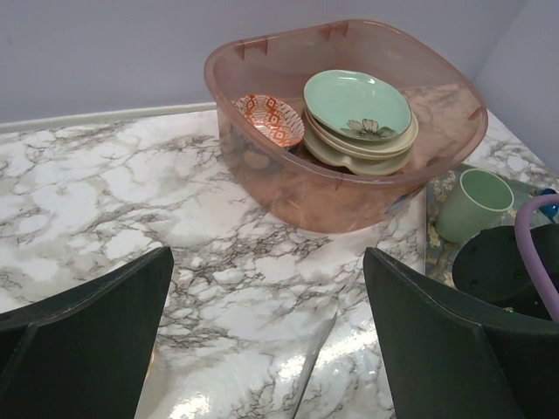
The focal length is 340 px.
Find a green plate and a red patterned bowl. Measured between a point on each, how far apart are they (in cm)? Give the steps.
Green plate: pixel (358, 105), depth ≈ 61.8 cm
Red patterned bowl: pixel (272, 117), depth ≈ 57.5 cm
Offset in the image plane ≈ 15.8 cm
Depth offset = 61.8 - 57.5 = 4.3 cm
Distance = √(offset in the image plane² + depth offset²) = √(15.8² + 4.3²) = 16.4 cm
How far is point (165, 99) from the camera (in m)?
0.630
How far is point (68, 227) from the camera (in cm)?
46.0
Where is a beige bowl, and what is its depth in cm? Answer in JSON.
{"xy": [369, 150], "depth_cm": 56.0}
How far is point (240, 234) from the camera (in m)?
0.500
